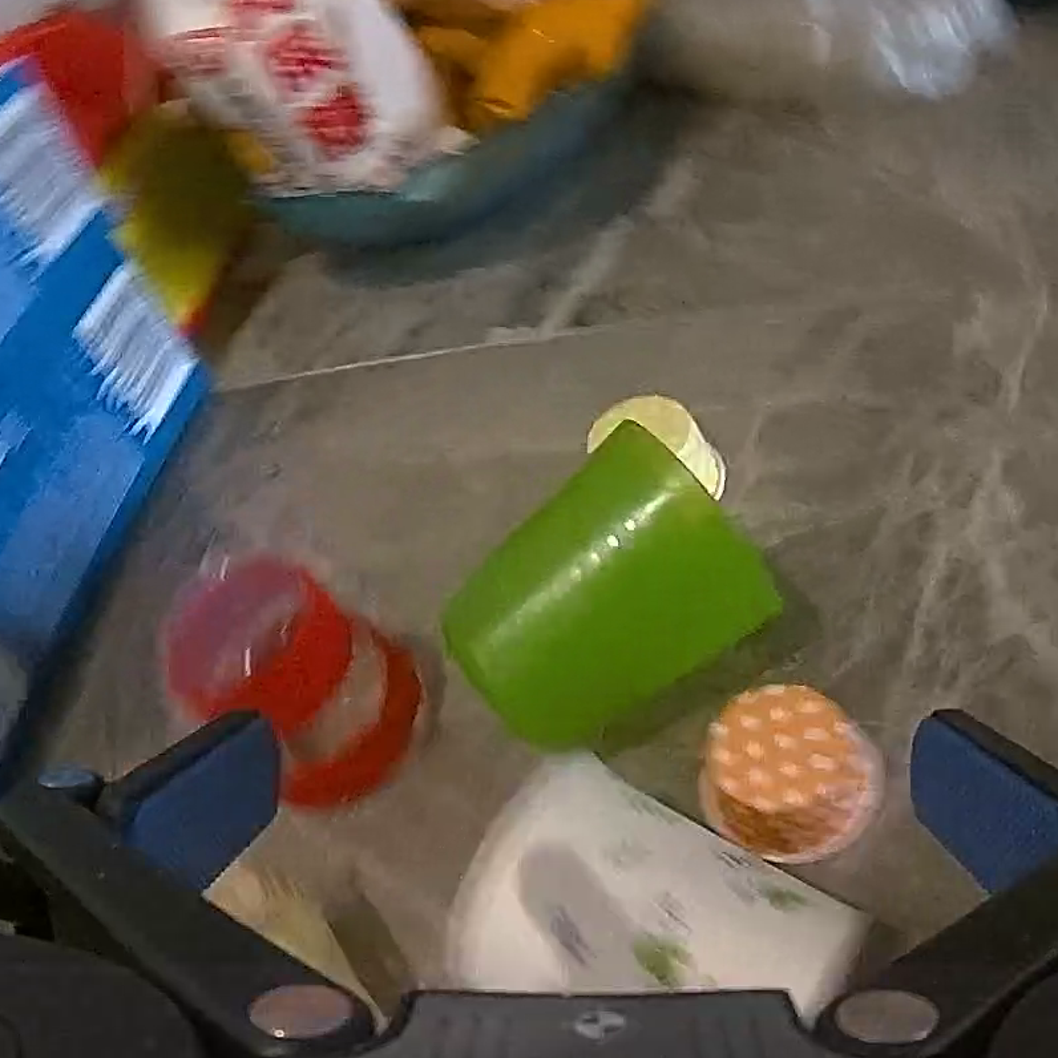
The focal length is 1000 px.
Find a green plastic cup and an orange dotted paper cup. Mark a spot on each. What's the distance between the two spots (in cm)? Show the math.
Green plastic cup: pixel (625, 584), depth: about 26.4 cm
Orange dotted paper cup: pixel (794, 776), depth: about 24.4 cm
Difference across the image: about 6.5 cm
Depth difference = 26.4 - 24.4 = 2.0 cm
Distance = sqrt(difference across the image^2 + depth difference^2) = sqrt(6.5^2 + 2.0^2) = 6.8 cm
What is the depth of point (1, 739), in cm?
35.2
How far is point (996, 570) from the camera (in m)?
0.295
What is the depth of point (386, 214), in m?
0.444
